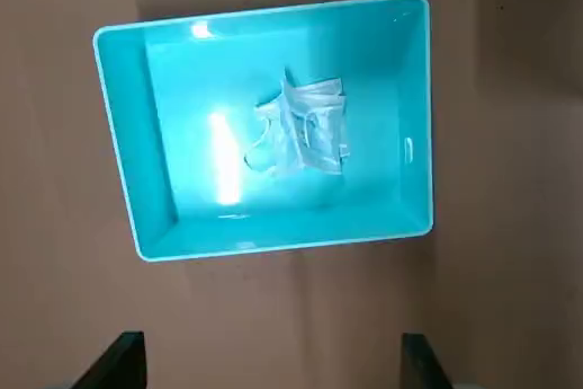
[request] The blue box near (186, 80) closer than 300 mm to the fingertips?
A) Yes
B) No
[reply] B) No
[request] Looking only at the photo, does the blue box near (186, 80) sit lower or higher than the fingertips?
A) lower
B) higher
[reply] B) higher
